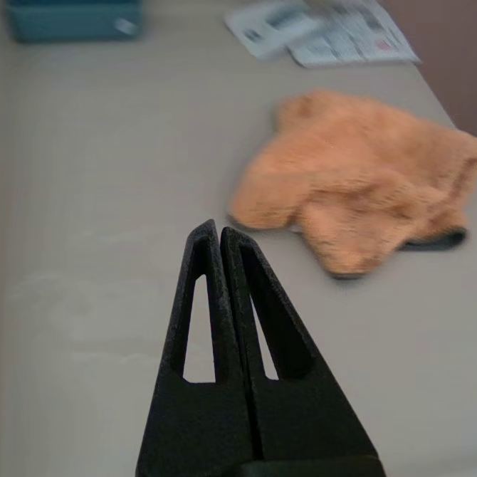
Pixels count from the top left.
**Question:** I need the width of the orange fluffy towel. In meters, please. Number only.
**Answer:** 0.149

**Question:** What's the distance from my viewpoint to the orange fluffy towel in meters? Number only.
**Answer:** 0.298

